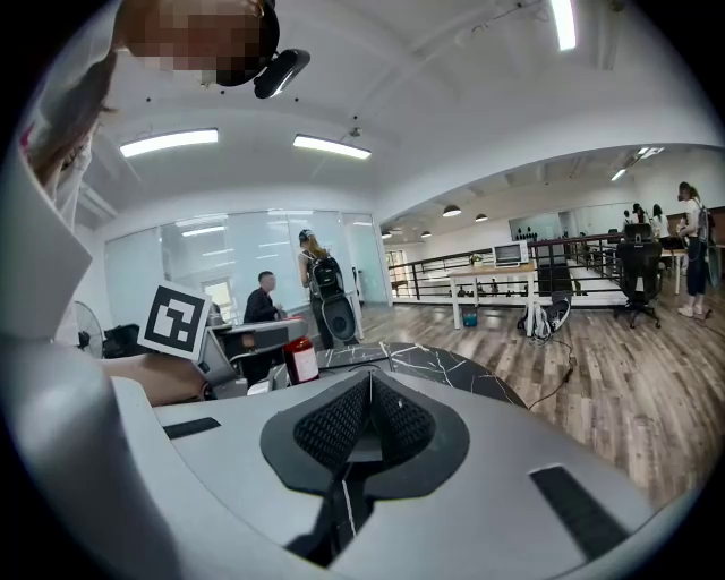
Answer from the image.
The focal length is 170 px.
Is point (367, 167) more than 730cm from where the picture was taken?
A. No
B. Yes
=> A
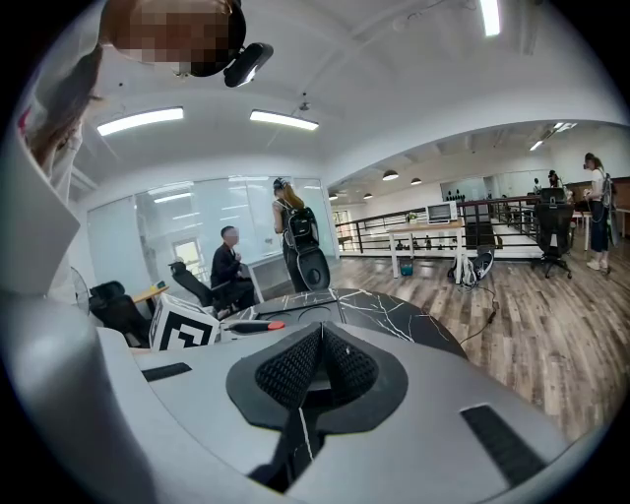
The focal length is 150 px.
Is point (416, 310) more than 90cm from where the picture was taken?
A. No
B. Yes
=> A
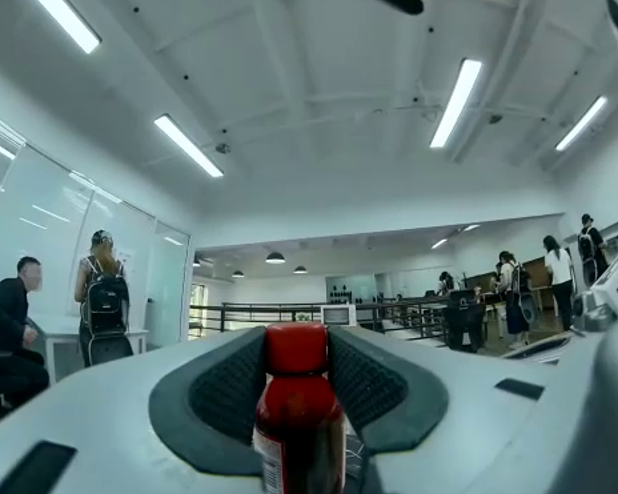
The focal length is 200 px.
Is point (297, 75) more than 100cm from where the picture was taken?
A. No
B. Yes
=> B
